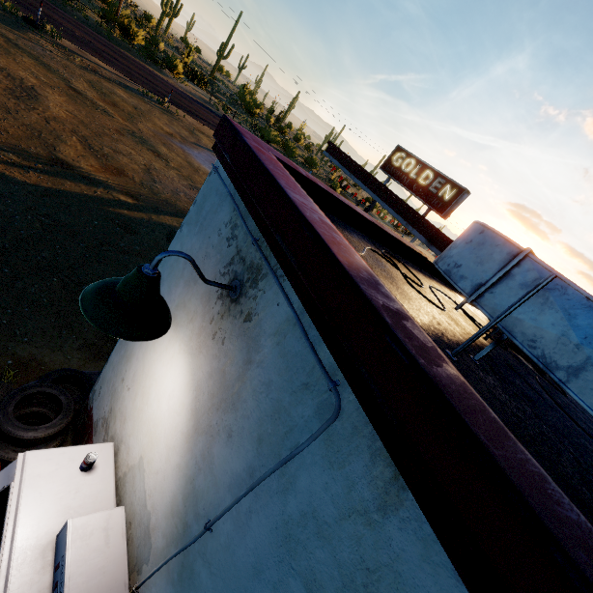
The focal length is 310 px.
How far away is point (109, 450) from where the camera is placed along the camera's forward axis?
277 cm

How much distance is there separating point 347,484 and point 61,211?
8.89 metres

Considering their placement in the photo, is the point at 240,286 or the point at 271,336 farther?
the point at 240,286

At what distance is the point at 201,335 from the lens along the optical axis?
2.10m

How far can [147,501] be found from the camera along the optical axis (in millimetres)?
2168

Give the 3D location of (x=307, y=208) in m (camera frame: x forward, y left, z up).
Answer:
(1.67, -0.06, 0.48)

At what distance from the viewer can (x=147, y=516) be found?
2124mm

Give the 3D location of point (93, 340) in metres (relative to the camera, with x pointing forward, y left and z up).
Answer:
(5.32, 3.48, -0.76)

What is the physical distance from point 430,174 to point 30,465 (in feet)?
57.6

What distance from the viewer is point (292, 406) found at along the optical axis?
4.50 ft

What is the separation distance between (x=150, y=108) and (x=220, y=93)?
108 ft

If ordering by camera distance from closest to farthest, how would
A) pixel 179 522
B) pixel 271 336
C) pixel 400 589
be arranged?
pixel 400 589
pixel 271 336
pixel 179 522

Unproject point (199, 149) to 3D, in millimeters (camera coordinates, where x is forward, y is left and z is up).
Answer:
(17939, 5579, 8469)

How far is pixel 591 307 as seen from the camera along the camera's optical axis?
1.47 meters

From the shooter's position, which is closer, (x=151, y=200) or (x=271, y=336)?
(x=271, y=336)

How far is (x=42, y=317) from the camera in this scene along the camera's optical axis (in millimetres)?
5093

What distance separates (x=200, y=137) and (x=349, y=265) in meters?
21.9

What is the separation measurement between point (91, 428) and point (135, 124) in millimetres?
15611

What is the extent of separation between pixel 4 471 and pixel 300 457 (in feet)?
8.84

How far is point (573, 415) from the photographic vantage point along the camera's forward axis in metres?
3.07

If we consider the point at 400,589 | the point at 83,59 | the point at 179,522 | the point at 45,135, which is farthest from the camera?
the point at 83,59

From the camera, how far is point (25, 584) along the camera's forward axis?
6.39 ft

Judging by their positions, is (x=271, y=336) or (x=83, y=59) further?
(x=83, y=59)
